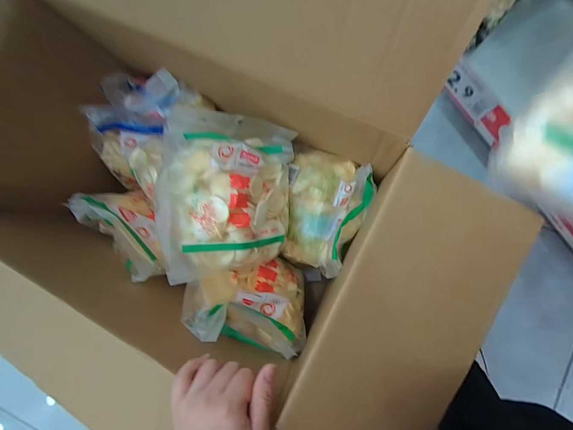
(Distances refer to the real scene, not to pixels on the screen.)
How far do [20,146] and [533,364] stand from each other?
1047 mm

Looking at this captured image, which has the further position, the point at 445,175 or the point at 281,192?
the point at 281,192

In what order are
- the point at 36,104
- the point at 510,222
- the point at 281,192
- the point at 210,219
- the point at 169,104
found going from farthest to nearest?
the point at 36,104, the point at 169,104, the point at 281,192, the point at 210,219, the point at 510,222

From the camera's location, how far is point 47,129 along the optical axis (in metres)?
0.666

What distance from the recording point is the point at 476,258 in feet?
0.963

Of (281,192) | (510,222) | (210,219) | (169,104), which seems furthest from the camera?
(169,104)

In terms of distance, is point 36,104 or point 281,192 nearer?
point 281,192

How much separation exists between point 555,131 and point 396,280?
0.602 feet

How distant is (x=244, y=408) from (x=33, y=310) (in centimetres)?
49.5

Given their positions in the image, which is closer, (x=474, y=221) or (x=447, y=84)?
(x=474, y=221)

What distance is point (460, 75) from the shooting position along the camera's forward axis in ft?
1.669

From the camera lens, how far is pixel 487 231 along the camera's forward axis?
29.0 centimetres

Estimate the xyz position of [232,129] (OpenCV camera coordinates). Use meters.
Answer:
(-0.075, -0.119, 0.427)

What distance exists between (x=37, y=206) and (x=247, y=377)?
656 mm

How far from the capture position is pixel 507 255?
0.956ft

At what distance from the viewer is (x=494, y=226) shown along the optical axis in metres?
0.289

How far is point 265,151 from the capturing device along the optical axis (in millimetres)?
461

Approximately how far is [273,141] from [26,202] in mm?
556

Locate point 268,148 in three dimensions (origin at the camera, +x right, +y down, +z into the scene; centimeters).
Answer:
(-2.7, -10.1, 46.1)

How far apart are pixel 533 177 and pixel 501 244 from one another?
6.6 centimetres

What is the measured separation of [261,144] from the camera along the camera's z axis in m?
0.464

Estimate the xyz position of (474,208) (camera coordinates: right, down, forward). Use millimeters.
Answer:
(177, -6, 288)

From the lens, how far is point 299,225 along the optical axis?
485mm
